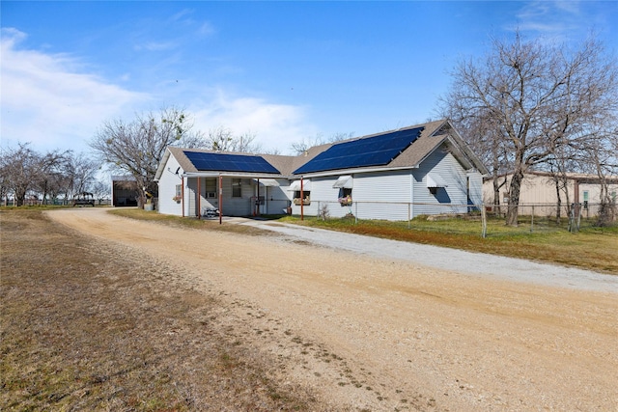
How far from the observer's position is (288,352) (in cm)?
407

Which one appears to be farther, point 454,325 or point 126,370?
point 454,325

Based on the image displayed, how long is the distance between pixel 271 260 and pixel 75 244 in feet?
23.0

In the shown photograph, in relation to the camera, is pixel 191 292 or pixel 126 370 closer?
pixel 126 370

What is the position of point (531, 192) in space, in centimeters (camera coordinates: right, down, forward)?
(1846, -112, 3133)

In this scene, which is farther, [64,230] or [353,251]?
[64,230]

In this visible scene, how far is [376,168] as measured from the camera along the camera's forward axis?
21516 mm

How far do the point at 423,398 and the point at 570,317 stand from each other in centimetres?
347

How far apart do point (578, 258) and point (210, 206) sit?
20575 millimetres

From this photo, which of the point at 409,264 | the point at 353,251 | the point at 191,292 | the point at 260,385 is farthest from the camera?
the point at 353,251

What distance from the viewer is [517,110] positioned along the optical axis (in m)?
19.6

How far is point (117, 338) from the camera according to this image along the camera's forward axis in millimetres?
4414

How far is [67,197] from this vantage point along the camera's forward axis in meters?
60.6

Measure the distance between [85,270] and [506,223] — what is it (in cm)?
1918

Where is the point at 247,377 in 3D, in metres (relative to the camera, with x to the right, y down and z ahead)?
(-0.57, 1.59, 3.49)

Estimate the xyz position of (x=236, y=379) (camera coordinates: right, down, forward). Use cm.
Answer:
(-66, 158, 344)

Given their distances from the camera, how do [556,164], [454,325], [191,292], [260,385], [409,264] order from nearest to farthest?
1. [260,385]
2. [454,325]
3. [191,292]
4. [409,264]
5. [556,164]

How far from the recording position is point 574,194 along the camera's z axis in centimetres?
2981

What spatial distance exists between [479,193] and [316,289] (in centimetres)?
2021

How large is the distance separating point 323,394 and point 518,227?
17962 mm

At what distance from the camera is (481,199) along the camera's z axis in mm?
23859

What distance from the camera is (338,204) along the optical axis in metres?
24.4

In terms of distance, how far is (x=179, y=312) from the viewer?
5.41 metres
